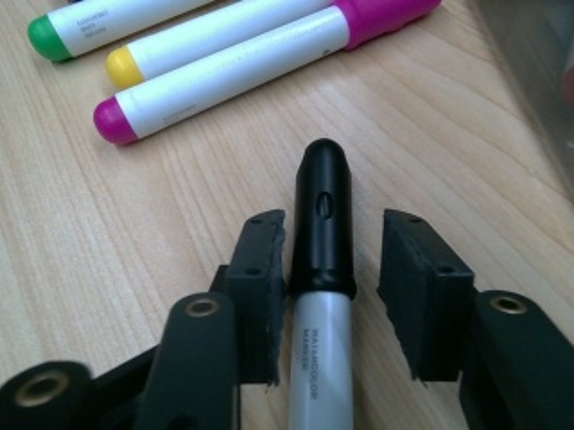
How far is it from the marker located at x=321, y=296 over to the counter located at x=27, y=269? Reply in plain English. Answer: distance from the marker located at x=321, y=296 to the counter located at x=27, y=269 is roughly 88 mm
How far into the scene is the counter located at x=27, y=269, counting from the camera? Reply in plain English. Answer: The range from the camera to the counter located at x=27, y=269 is 114 mm.
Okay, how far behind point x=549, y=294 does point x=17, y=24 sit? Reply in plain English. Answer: Subtracting the depth of point x=549, y=294 from that of point x=17, y=24 gives 50 mm.
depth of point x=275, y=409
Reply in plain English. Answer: Seen from the camera, point x=275, y=409 lies at a depth of 97 mm.
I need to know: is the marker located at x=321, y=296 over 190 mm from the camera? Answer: No.
